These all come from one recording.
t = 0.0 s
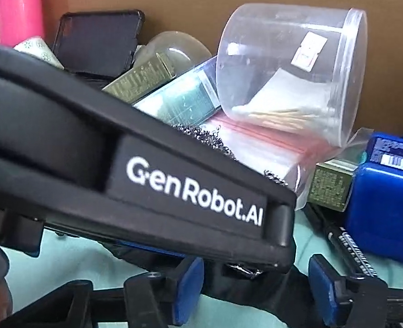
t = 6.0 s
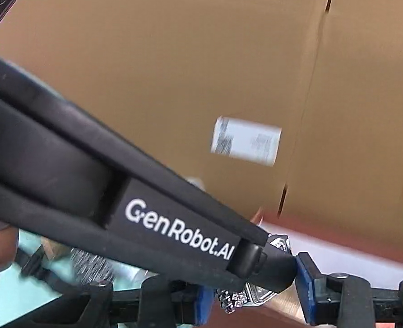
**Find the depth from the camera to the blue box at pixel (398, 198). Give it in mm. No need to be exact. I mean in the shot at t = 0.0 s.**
About 146 millimeters.

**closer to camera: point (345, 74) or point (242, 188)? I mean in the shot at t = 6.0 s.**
Point (345, 74).

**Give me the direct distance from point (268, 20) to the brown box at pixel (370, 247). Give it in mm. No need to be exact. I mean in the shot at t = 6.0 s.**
About 284 millimeters.

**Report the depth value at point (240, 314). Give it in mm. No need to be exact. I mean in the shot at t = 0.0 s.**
About 137 millimeters.

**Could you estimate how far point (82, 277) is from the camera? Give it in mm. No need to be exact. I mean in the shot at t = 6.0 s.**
About 329 millimeters.

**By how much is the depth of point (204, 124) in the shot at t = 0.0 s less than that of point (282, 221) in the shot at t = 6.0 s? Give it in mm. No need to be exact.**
118 millimeters.

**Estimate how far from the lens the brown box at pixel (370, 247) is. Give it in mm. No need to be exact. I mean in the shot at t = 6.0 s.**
About 336 millimeters.

